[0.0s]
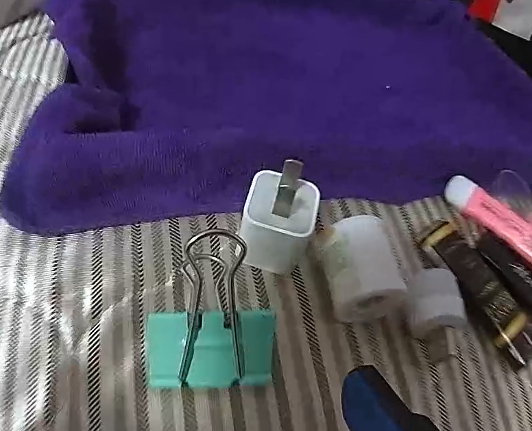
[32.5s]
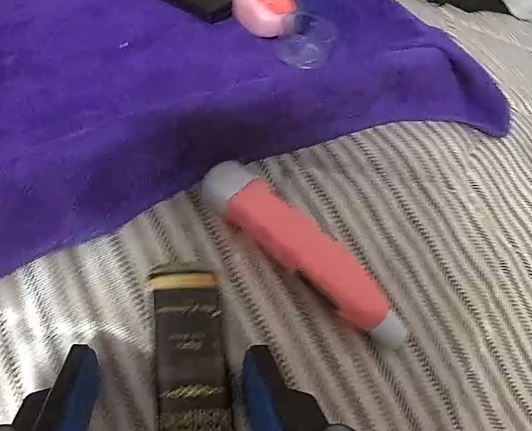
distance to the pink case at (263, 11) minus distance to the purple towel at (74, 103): 34 mm
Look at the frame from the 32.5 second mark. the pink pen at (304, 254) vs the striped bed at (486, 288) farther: The striped bed
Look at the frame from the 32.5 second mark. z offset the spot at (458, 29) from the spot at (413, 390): 160 mm
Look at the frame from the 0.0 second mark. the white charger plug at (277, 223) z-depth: 151 mm
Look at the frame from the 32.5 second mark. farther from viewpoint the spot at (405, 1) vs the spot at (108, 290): The spot at (405, 1)
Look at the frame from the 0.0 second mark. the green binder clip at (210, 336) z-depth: 131 mm
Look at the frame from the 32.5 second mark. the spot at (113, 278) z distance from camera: 130 mm
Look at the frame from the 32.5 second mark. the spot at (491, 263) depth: 165 mm
